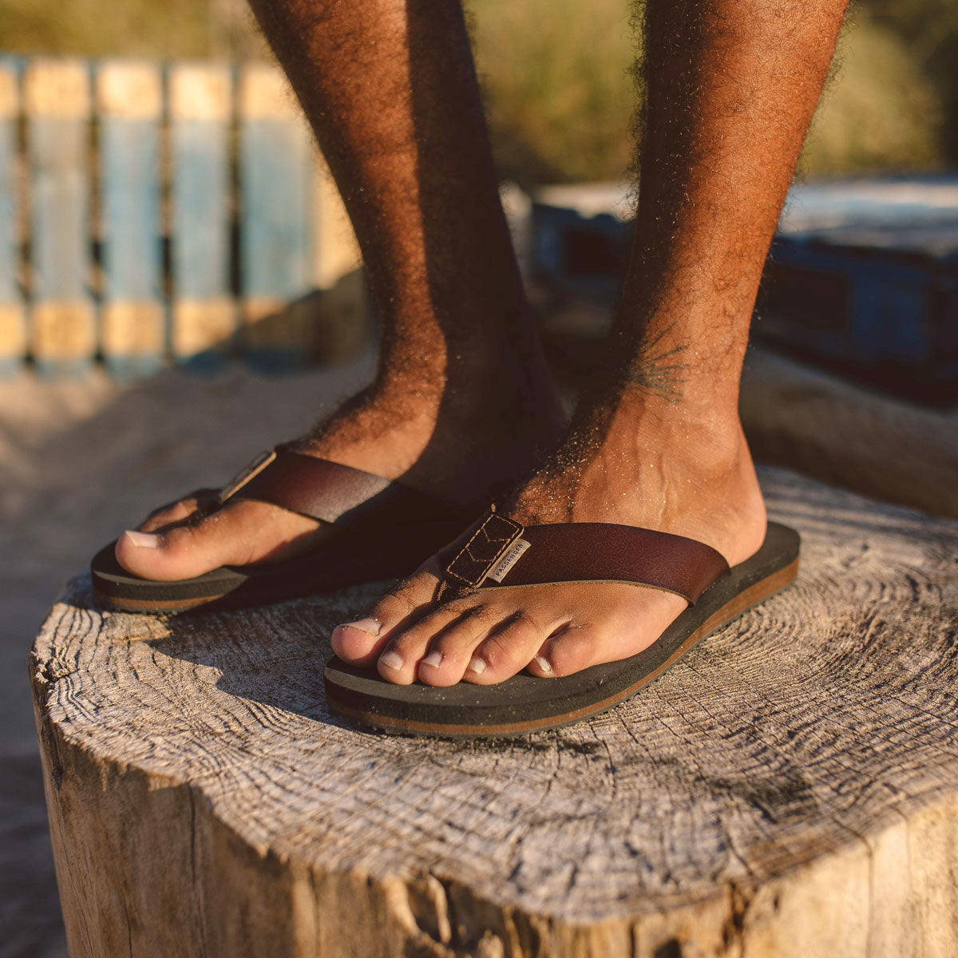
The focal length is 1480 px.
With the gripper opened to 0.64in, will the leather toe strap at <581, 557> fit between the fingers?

No

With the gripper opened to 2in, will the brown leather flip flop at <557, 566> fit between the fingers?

No

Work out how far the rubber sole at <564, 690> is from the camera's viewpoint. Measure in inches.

Close to 30.1in.

